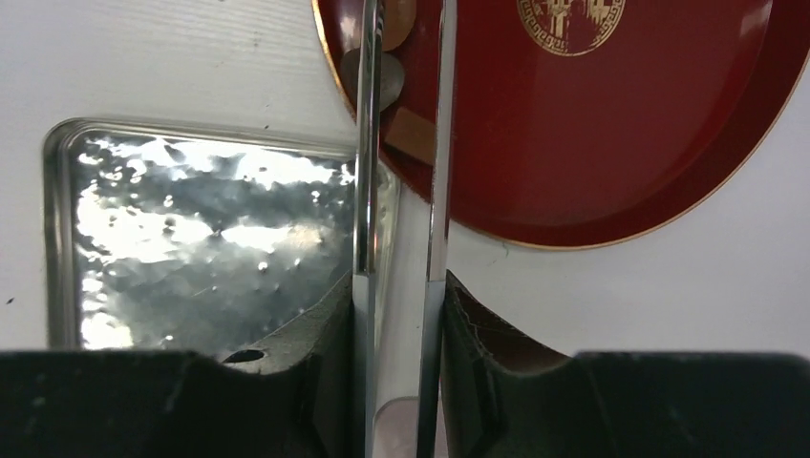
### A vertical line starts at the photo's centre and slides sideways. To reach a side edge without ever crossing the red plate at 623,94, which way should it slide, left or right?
left

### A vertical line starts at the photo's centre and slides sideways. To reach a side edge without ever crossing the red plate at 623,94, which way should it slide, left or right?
left

